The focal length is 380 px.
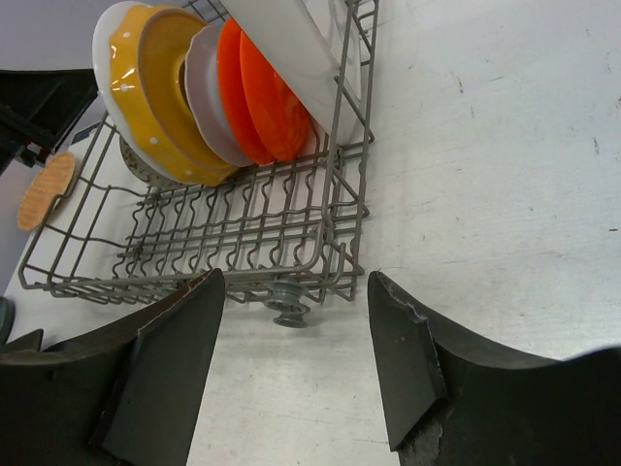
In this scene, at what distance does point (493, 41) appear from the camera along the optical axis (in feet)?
1.201

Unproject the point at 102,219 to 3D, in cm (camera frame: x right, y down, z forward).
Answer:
(-34.1, -3.1, 61.6)

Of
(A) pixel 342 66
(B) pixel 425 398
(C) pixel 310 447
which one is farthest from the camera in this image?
(A) pixel 342 66

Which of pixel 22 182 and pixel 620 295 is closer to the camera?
pixel 620 295

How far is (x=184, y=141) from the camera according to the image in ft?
1.243

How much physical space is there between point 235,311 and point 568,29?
40.4 cm

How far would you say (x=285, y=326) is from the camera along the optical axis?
353mm

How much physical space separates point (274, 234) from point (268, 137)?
0.103 meters

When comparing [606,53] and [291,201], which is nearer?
[606,53]

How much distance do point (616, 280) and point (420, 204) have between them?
0.484 feet

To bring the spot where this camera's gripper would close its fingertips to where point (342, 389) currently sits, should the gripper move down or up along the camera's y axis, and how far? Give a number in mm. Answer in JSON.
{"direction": "down", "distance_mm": 103}

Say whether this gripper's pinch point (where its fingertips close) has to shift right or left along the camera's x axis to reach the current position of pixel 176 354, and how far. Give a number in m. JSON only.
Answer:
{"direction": "left", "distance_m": 0.029}

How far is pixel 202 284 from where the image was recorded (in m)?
0.123

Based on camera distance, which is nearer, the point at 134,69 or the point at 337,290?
the point at 337,290

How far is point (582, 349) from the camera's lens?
23.3cm

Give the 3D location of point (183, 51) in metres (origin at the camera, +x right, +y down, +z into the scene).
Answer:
(-0.132, -0.194, 0.392)

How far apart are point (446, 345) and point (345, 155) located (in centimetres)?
33.2

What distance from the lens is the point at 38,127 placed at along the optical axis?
30.5cm

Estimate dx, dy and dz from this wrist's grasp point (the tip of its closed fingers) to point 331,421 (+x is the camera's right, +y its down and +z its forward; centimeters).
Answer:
(2.2, 12.6, 14.5)

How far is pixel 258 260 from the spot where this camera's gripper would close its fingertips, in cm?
25.6

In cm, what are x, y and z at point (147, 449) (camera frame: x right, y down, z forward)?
(-3.6, 4.6, 8.2)

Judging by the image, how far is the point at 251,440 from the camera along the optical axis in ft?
1.057

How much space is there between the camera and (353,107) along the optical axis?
13.34 inches

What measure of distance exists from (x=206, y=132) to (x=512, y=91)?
0.941ft

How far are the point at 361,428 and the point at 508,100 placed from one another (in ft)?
0.985

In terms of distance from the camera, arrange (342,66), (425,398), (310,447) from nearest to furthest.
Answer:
(425,398) → (310,447) → (342,66)

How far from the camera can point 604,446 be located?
0.036 m
